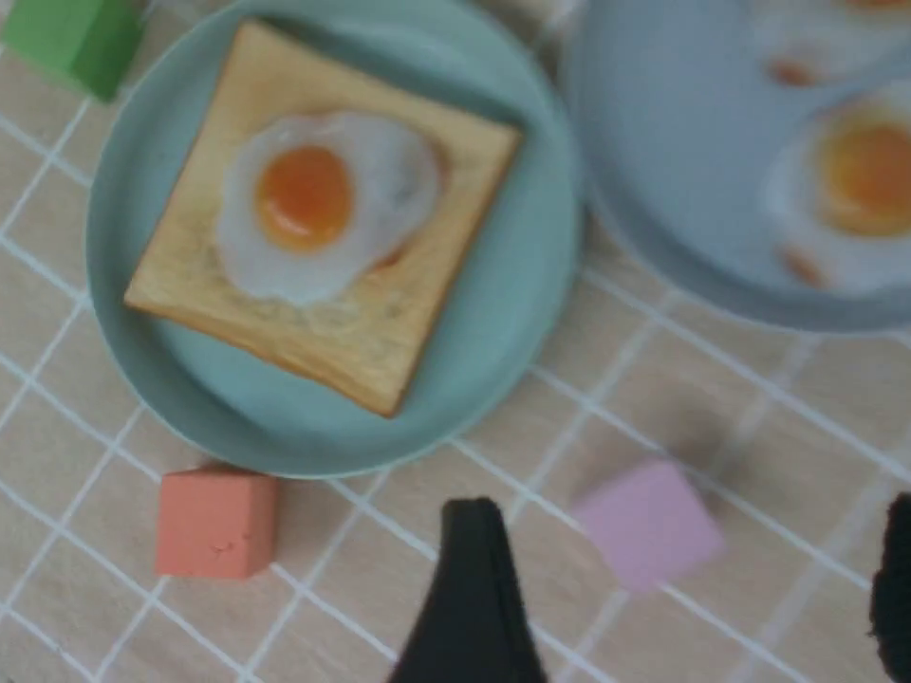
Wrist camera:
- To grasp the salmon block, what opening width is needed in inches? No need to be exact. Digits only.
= 2
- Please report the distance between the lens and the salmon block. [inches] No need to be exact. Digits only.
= 12
